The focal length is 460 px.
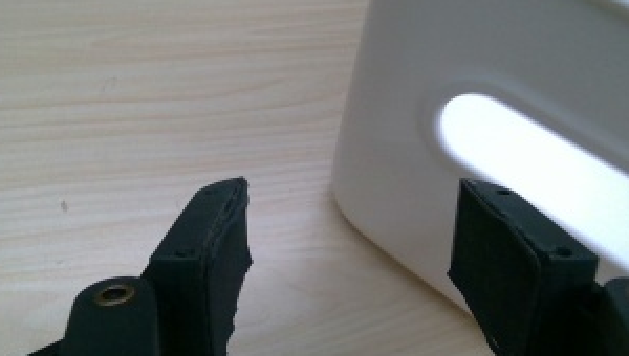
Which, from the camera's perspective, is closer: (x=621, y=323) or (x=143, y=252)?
(x=621, y=323)

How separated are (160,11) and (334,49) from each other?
0.387 ft

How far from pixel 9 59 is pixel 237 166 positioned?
0.150m

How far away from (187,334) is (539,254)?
0.059 m

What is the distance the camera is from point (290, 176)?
0.236 m

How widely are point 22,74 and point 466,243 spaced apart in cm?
26.3

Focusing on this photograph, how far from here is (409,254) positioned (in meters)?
0.196

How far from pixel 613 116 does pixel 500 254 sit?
42 millimetres

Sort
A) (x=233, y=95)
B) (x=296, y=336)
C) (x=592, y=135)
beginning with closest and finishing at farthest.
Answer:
(x=592, y=135) < (x=296, y=336) < (x=233, y=95)

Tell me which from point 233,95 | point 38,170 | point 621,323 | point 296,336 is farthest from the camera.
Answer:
point 233,95

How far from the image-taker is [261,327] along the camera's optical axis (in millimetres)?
188

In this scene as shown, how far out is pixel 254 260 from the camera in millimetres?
206

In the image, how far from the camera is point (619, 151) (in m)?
0.098

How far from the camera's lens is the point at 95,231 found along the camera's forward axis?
204 mm

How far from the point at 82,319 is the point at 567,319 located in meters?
0.074

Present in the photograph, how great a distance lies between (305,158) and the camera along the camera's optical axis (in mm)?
245

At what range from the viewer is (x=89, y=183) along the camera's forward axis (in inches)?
8.61

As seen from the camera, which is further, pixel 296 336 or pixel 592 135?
pixel 296 336

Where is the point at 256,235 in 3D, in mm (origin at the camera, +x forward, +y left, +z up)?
(214, 27, -27)

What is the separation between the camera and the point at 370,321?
19.6 cm

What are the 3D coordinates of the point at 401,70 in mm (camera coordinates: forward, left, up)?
(140, -26, 33)

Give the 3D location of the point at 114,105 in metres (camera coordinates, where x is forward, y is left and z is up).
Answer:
(0.249, 0.110, 0.039)
